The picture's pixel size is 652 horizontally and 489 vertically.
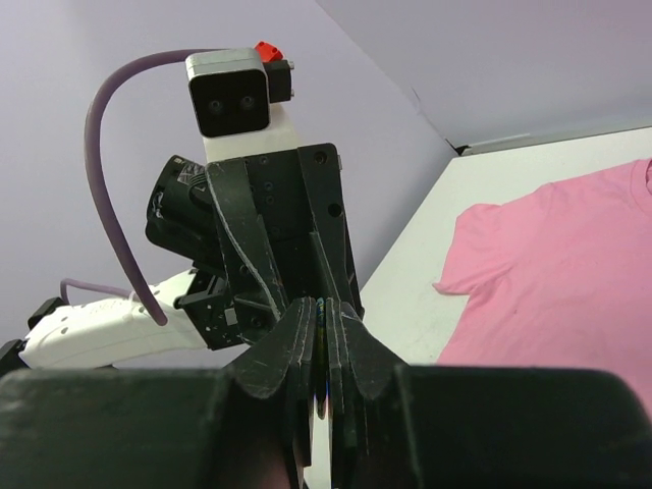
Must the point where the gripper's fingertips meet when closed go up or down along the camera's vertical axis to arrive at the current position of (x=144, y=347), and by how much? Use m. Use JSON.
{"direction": "down", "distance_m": 0.079}

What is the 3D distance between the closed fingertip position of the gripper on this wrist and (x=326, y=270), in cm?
4.4

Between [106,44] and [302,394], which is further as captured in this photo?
[106,44]

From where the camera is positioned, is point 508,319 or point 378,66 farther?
point 378,66

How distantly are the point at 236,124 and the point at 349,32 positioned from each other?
2.358 feet

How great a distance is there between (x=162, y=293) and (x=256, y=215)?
20.4 cm

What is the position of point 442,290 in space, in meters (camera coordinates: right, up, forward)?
(0.195, -0.079, 0.658)

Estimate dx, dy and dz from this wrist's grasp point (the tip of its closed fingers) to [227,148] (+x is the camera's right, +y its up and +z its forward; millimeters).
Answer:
(-53, 74, 84)

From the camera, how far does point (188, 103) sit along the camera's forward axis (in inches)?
28.93

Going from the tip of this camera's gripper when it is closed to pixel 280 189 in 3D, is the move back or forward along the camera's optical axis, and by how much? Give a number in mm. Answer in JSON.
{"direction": "forward", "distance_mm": 71}

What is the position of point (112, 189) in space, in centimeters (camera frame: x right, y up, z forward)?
(-37.3, 9.3, 70.3)

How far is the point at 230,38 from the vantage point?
0.755 m

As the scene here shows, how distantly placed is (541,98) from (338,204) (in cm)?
64.3

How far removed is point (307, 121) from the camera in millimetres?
833

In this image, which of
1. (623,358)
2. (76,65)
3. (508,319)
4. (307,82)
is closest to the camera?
(623,358)

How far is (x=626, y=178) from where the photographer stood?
1.695ft

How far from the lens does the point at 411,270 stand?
2.535ft

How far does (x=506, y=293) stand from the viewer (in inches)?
21.81

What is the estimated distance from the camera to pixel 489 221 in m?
0.676

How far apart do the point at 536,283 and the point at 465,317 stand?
0.109 meters

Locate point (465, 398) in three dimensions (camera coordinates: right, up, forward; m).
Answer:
(0.011, -0.012, 0.031)

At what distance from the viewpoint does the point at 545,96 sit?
2.221 ft

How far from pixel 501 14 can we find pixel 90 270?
2.611 feet

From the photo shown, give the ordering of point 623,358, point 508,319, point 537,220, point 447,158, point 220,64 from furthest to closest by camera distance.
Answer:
point 447,158 → point 537,220 → point 508,319 → point 623,358 → point 220,64

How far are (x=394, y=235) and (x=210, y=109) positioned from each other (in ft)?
2.474

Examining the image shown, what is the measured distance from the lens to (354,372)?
78mm
